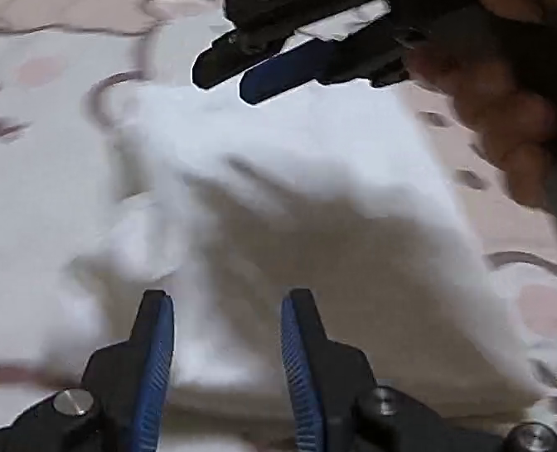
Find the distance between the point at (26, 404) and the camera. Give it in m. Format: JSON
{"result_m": 0.162}
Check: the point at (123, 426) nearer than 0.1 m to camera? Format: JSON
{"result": true}
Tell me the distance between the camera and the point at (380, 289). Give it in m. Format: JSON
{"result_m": 0.225}
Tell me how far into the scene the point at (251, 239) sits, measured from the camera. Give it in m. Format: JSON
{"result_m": 0.231}
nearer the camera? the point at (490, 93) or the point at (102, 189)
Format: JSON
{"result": "point at (490, 93)"}
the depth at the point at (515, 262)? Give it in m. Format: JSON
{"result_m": 0.295}
